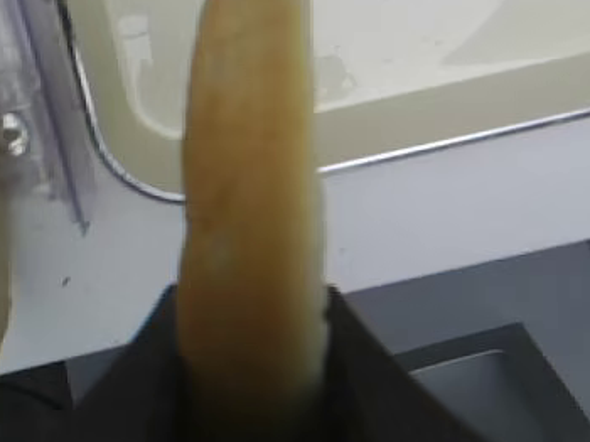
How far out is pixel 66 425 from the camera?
0.08 m

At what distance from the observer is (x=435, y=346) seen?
547mm

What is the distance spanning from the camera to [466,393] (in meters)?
0.52

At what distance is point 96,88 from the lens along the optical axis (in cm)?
24.0

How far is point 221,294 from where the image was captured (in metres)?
0.09

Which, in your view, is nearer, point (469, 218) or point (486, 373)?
point (469, 218)

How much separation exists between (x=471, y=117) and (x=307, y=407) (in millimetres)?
177

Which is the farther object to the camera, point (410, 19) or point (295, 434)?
point (410, 19)

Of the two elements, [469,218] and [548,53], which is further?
[469,218]

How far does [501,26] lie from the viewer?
26.1 cm

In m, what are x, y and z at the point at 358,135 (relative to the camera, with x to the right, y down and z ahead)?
(0.019, -0.026, 0.253)

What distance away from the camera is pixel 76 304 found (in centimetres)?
27.9

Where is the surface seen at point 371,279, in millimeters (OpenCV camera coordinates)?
(27, 20, 298)

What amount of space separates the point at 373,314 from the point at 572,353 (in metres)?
0.13

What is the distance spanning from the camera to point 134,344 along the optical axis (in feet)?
0.32

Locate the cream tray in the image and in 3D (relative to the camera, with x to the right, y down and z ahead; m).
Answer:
(381, 43), at (0.027, -0.055, 0.255)
